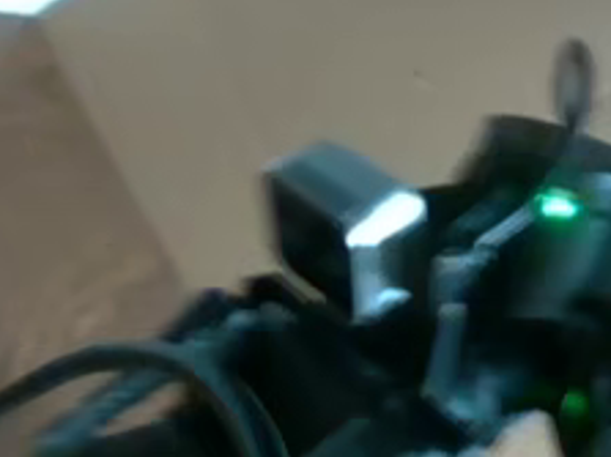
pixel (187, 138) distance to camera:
41.2 in
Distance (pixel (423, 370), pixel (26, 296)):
22.4 in
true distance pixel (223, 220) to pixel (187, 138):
4.2 in
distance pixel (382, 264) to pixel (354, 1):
30.4 in
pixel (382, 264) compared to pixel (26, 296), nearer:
pixel (382, 264)
